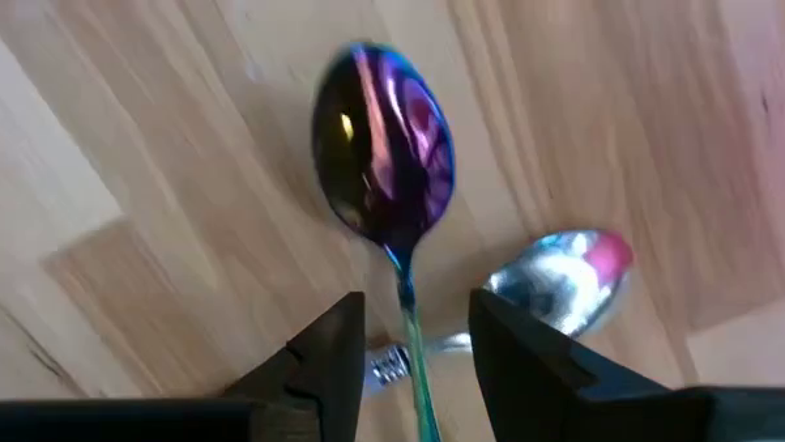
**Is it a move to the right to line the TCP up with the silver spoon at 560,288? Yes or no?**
yes

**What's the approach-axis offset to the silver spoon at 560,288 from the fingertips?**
0.014 m

